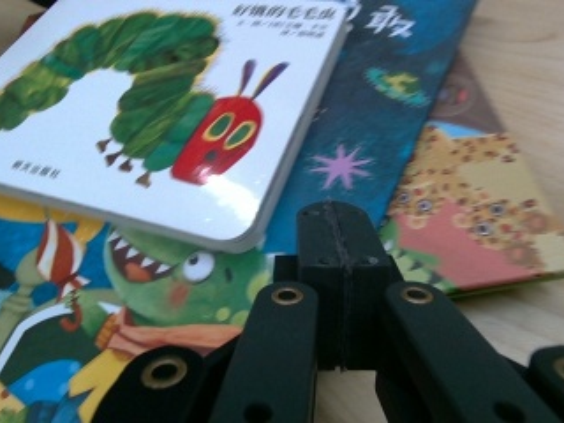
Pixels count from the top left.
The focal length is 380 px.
The white caterpillar book seen at (127, 106) sits 0.166 meters from the camera.
In this image, the depth of the spot at (501, 293) is roughly 0.131 meters.
In this image, the depth of the spot at (83, 208) is roughly 0.149 meters.
Relative to the camera, the spot at (371, 208) sits at a depth of 0.128 meters.
The extra depth of the spot at (115, 185) over the spot at (519, 208) is 0.022 meters.
Seen from the camera, of the spot at (404, 325) and the spot at (43, 311) the further one is the spot at (43, 311).
